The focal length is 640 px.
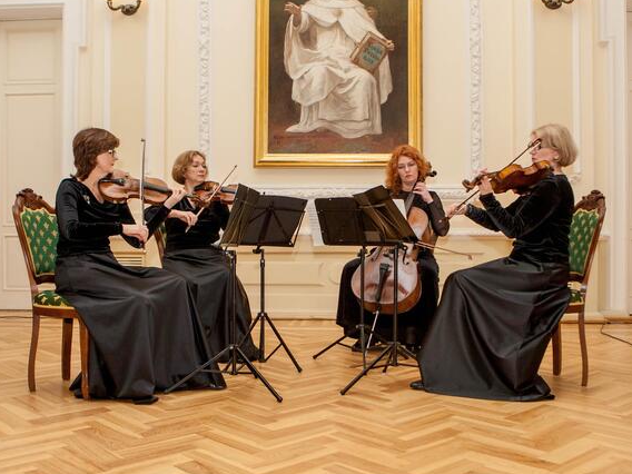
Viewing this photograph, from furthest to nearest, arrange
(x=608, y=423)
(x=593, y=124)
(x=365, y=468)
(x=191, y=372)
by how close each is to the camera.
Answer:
(x=593, y=124)
(x=191, y=372)
(x=608, y=423)
(x=365, y=468)

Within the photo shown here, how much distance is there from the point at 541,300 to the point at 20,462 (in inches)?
92.5

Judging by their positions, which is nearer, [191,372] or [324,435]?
[324,435]

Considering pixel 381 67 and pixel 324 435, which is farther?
pixel 381 67

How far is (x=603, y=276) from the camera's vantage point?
18.4 feet

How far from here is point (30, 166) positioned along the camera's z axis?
6.10 meters

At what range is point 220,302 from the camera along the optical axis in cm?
375

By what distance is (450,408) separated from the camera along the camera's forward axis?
283cm

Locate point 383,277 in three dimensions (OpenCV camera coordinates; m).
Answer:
(0.37, 0.22, 3.54)

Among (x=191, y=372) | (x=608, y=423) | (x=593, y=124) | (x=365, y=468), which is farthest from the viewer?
(x=593, y=124)

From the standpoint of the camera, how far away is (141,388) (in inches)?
114

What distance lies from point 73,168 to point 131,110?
75 centimetres

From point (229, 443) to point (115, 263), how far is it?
4.05 feet

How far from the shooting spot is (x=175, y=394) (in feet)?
9.96

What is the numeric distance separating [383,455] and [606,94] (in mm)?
4518

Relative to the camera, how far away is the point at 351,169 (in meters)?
5.61

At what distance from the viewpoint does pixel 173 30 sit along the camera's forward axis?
5.65 m

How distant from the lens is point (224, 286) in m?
3.77

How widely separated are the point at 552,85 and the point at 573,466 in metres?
4.16

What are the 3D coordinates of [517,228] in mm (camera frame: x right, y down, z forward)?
(1034, -43, 3271)

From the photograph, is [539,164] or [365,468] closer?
[365,468]

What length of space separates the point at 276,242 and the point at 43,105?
3968 mm

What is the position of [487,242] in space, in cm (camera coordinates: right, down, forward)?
(149, 4, 555)
